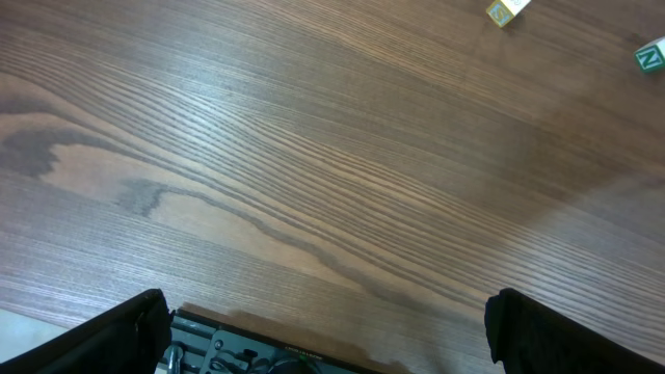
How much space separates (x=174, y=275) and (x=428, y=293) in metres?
0.303

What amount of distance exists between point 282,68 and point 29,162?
306 millimetres

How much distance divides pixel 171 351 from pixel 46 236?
19.5 centimetres

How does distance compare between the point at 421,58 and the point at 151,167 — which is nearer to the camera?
the point at 151,167

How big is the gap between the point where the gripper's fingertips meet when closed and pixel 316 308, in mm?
324

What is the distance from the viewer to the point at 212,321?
1.257 ft

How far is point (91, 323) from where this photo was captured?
0.235 feet

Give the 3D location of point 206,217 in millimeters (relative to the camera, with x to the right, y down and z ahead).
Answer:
(-148, 34, 392)

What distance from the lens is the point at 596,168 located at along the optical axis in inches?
17.03

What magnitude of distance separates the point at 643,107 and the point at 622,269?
0.215 m

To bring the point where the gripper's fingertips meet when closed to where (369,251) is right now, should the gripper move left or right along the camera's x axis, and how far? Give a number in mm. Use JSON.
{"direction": "right", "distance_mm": 44}

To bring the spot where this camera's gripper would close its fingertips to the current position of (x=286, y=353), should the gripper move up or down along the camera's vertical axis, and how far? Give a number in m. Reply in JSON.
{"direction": "down", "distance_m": 0.146}

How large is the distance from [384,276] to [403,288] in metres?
0.027

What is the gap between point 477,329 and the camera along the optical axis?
415 mm

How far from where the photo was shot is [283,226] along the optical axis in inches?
15.70

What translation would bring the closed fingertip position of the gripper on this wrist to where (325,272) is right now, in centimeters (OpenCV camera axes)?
(-0.8, 6.7, 30.6)

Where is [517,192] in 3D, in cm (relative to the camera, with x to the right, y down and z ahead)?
(23.2, 0.6, 42.3)

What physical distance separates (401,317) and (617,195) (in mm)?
324

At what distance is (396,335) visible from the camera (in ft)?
1.335

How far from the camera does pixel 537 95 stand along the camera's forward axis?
0.428 metres

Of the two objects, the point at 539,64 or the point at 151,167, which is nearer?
the point at 151,167

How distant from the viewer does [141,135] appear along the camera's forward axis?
0.388 meters

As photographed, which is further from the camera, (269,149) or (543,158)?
(543,158)

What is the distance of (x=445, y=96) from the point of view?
0.418 m

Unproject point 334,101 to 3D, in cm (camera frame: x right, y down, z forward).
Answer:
(0.1, -10.4, 40.6)
